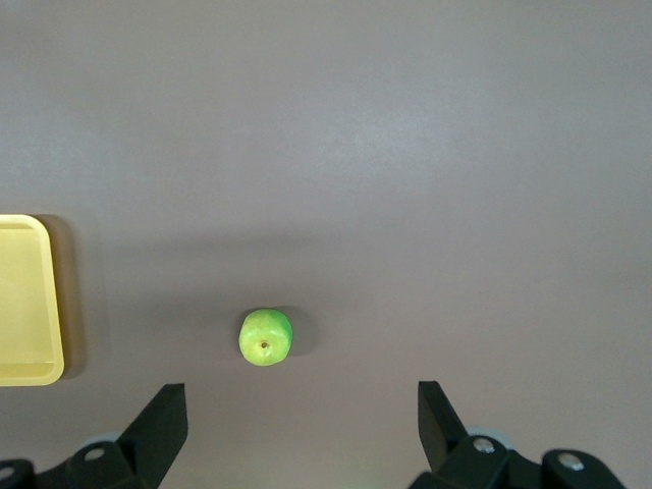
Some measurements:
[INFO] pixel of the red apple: Can't see any red apple.
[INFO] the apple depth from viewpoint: 55.6 centimetres.
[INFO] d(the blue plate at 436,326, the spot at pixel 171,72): Not in view.
